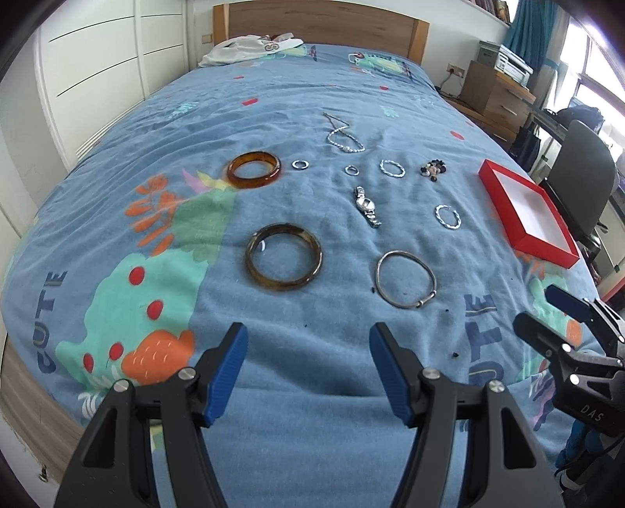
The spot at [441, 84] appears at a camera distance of 133.3 centimetres.
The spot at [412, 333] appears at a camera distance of 19.6 centimetres.
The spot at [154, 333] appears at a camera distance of 17.7 centimetres.
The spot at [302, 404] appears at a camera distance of 15.4 centimetres.
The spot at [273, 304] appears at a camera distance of 20.5 centimetres.
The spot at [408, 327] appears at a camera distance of 19.9 centimetres.
